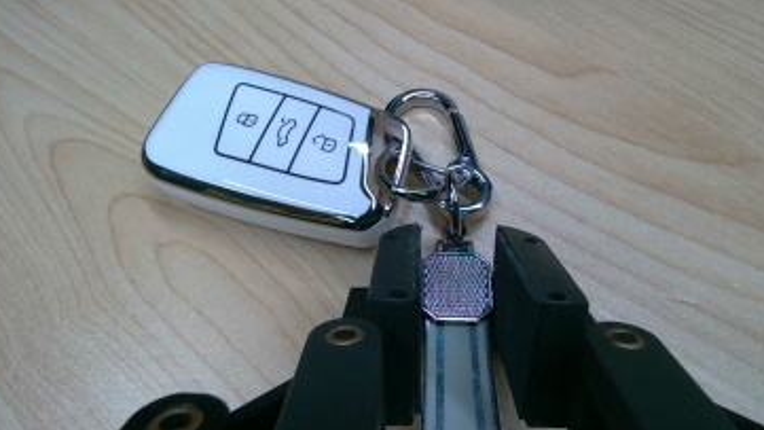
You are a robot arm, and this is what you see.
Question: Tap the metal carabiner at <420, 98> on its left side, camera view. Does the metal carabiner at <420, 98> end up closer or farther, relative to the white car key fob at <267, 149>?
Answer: farther

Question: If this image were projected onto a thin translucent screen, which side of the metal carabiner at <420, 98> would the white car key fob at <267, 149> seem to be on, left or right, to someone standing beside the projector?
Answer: left

